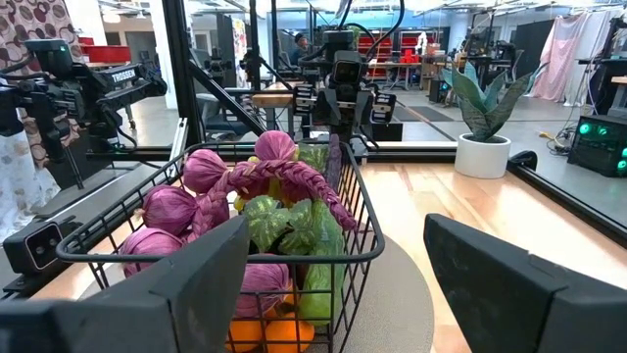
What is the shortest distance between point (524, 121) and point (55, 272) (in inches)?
226.69

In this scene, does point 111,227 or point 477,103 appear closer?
point 111,227

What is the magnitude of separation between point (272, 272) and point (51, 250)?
329 millimetres

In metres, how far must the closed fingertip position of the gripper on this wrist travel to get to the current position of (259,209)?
0.17

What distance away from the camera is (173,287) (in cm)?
6.0

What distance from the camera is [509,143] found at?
63.4 cm

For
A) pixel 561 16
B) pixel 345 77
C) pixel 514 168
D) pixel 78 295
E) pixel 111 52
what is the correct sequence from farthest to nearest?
pixel 561 16 → pixel 111 52 → pixel 514 168 → pixel 345 77 → pixel 78 295

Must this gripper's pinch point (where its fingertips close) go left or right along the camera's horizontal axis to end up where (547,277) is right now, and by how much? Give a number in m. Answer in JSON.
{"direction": "right", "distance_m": 0.038}

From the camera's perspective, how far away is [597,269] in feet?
1.22

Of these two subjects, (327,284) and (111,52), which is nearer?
(327,284)

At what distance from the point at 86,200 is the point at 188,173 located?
9.013 ft

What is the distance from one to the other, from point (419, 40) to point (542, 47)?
1.75 m

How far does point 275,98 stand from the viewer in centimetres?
188.1

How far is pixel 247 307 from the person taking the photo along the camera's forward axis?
0.23 metres

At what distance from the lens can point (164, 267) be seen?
0.222 feet

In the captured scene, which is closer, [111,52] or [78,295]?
[78,295]

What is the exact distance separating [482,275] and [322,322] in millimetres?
198

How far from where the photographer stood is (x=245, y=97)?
204.3cm

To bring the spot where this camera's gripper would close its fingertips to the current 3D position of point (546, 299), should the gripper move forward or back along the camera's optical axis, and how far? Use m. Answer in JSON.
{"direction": "back", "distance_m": 0.050}

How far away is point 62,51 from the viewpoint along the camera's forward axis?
66.2 cm

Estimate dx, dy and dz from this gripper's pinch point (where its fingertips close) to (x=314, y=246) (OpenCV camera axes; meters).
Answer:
(-0.009, 0.047, 0.186)

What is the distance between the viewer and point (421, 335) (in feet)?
0.94

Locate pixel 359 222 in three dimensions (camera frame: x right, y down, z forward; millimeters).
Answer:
(40, 40, 275)

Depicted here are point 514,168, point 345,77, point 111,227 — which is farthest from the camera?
point 514,168

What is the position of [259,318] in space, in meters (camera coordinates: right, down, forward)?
(-0.039, 0.103, 0.230)

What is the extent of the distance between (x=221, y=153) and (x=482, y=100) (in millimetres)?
582

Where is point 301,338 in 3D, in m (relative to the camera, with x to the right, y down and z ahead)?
(-0.009, 0.130, 0.252)
